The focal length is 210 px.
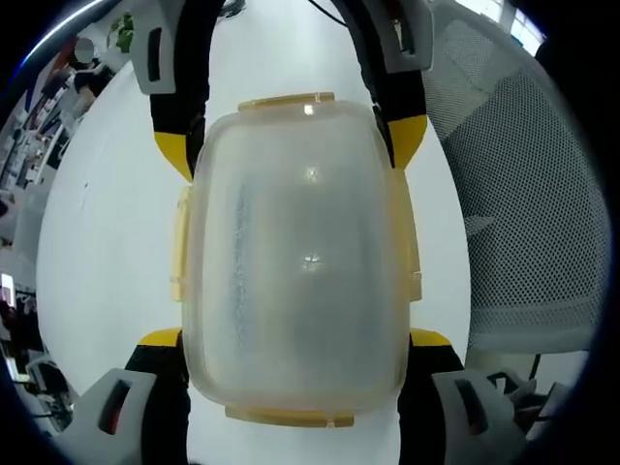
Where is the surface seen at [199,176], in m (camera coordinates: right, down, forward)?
(-0.060, -0.033, 0.105)

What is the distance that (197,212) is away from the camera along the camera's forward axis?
0.329 feet

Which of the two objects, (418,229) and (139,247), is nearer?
(418,229)

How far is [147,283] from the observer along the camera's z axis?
170 millimetres

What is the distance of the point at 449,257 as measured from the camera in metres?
0.145

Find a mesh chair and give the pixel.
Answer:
(523, 213)

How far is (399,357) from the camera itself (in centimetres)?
7.6

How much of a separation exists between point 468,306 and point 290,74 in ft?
1.130

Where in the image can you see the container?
(298,257)

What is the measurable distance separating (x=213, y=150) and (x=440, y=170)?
0.654 feet

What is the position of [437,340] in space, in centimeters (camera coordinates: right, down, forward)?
(6.7, 5.3, 7.6)

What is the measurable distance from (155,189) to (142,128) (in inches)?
6.82

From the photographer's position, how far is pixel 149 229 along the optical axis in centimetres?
18.5

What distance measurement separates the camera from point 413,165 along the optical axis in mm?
169

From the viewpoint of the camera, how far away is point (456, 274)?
14.1cm

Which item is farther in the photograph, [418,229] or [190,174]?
[418,229]

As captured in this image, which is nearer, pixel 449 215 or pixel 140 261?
pixel 449 215

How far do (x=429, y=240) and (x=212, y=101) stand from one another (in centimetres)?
31.3

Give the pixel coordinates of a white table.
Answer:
[107,223]

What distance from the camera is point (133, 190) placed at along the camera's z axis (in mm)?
205
